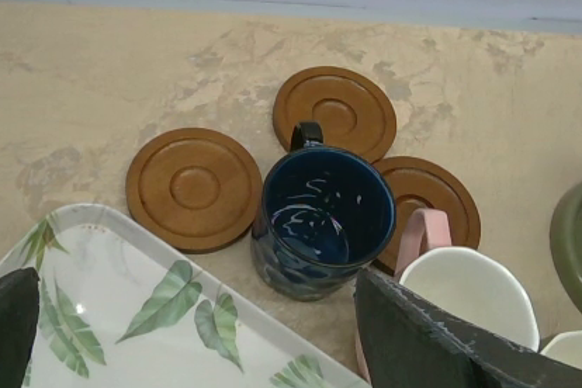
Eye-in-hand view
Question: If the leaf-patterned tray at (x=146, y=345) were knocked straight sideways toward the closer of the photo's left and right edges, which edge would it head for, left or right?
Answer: left

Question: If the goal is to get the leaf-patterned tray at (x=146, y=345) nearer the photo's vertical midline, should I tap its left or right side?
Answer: left

